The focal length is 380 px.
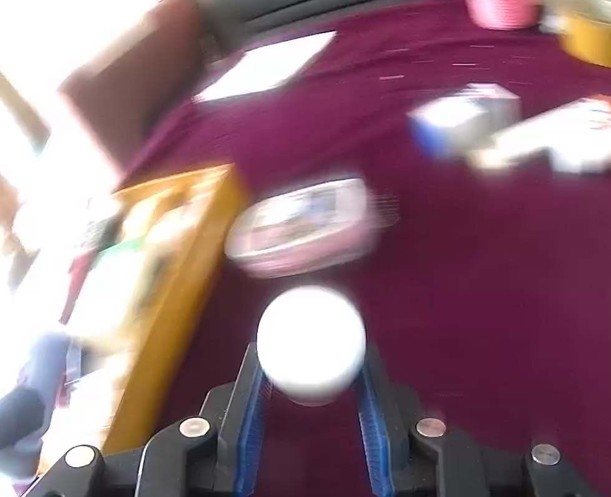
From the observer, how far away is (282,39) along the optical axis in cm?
68.3

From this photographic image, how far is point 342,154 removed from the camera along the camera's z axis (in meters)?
0.36

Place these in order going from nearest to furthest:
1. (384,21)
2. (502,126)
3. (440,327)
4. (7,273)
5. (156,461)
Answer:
1. (156,461)
2. (440,327)
3. (502,126)
4. (384,21)
5. (7,273)

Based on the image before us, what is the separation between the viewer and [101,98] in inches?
49.32

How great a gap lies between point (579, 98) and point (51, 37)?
3.12m

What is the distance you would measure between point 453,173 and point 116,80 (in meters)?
1.46

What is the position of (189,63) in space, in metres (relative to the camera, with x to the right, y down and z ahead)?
(-0.537, -0.859, 1.579)

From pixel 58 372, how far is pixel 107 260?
230mm

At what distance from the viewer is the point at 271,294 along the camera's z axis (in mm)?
289

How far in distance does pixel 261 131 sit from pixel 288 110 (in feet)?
0.15

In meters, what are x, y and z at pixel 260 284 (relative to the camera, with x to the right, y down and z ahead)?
(-0.035, 0.028, 0.301)

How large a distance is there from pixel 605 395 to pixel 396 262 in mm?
163

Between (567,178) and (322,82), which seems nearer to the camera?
(567,178)

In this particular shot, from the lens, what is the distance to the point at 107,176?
4.810ft

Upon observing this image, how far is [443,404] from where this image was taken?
0.611 ft

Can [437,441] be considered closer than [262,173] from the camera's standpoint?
Yes

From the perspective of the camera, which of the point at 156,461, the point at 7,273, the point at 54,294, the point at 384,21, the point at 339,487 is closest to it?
the point at 156,461

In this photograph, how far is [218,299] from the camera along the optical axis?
310mm

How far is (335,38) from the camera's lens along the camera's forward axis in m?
0.58

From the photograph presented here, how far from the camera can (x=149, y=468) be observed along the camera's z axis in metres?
0.07

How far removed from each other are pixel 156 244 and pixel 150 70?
4.614 ft

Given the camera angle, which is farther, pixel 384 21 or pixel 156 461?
pixel 384 21

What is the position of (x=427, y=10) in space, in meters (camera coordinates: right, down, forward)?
(0.197, -0.388, 0.517)
